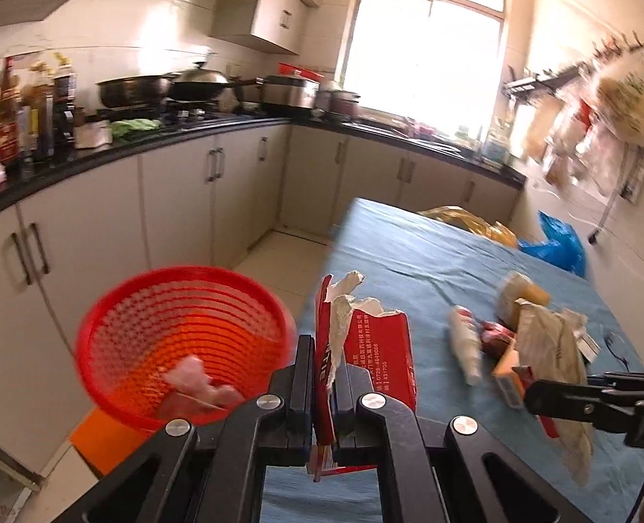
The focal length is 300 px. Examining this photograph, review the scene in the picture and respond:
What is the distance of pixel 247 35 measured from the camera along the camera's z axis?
124.7 cm

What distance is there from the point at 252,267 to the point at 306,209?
53.8cm

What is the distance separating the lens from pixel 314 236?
6.337 ft

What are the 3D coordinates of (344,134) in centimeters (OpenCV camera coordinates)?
(12.7, -73.0, 158.2)

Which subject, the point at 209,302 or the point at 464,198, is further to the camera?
the point at 464,198

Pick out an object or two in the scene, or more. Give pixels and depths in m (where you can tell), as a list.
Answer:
- red mesh basket (184, 346)
- desk (399, 245): 0.481 m
- crumpled off-white wrapper (557, 370)
- torn red packet (370, 355): 0.132 m

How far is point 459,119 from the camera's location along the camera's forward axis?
1.828 m

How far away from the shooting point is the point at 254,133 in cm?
127.0

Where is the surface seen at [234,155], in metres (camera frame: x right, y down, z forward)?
(-0.375, -0.455, 1.168)

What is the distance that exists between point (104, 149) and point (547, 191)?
173.9 centimetres

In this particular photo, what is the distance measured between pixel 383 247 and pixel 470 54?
2.119 m

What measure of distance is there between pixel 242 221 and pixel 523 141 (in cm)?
160.7

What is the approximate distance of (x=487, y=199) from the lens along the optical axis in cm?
149.7

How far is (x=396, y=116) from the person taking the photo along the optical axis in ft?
6.308

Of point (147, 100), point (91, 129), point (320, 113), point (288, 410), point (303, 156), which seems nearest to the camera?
point (288, 410)

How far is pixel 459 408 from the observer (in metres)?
0.221

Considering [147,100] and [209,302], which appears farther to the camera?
[147,100]

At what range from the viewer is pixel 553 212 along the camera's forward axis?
1.018m
